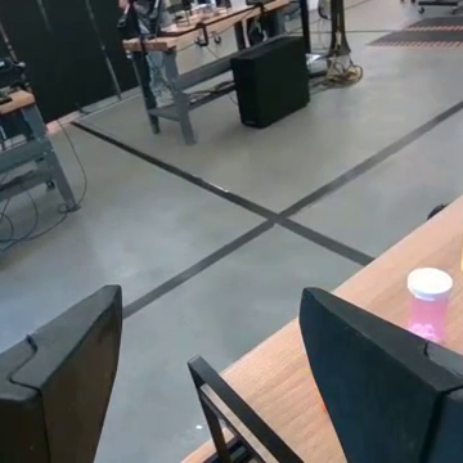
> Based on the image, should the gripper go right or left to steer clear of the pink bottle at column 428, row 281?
Left
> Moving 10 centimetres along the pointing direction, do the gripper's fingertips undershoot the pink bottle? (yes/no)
Yes
